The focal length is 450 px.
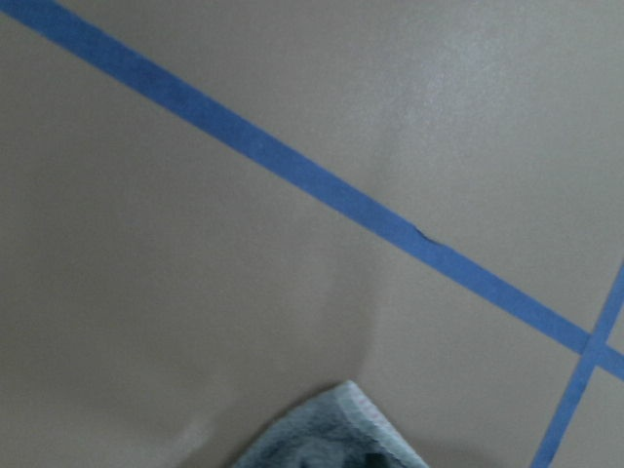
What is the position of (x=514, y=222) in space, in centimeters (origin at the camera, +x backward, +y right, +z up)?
(-17.7, 7.9, 0.5)

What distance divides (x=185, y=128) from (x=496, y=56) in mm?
118

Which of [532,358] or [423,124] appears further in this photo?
[532,358]

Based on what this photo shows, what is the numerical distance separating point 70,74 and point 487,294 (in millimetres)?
161

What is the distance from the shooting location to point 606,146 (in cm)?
18.8

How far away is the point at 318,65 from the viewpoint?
151 mm

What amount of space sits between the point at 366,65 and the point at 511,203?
78mm

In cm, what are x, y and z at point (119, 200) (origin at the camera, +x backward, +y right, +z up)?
(-13.6, -5.8, 1.1)

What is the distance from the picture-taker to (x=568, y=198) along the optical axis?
0.184 meters

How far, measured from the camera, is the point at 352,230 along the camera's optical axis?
6.23 inches

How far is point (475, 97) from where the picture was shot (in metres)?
0.169

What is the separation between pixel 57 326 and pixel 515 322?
0.164 m

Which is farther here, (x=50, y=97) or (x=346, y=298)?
(x=346, y=298)

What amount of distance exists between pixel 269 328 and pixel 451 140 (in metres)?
0.094

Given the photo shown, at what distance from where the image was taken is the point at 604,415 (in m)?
0.198

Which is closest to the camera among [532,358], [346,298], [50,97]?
[50,97]

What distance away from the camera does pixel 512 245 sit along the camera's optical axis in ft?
0.584

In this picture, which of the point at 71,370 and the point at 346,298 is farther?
the point at 346,298

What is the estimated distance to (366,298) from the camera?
16.1 cm

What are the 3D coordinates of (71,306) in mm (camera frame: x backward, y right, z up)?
(-134, -71, -21)

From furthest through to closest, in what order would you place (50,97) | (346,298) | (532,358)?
1. (532,358)
2. (346,298)
3. (50,97)

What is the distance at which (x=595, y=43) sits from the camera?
18.3 cm

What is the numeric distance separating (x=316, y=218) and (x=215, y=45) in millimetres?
63
